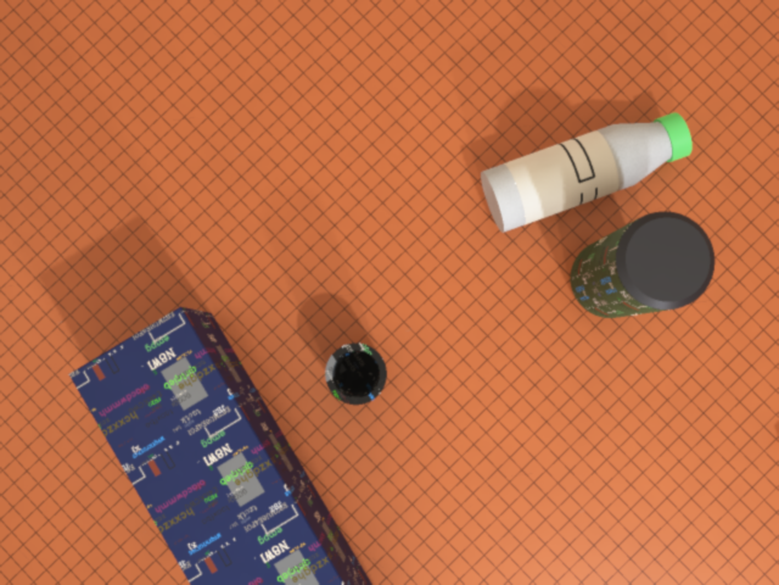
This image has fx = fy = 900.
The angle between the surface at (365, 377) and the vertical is 90°.
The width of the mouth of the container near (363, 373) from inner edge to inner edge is 30 mm.
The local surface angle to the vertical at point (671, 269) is 90°.
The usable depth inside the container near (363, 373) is 44 mm.
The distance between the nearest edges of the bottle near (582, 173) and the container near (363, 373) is 114 mm.
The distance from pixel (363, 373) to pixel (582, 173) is 194 mm.
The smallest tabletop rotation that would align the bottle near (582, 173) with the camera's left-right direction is 20°.
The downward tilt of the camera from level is 86°.
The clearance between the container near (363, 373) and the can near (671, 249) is 135 mm.
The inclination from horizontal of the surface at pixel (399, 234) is 0°.
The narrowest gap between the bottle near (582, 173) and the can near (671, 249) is 26 mm.
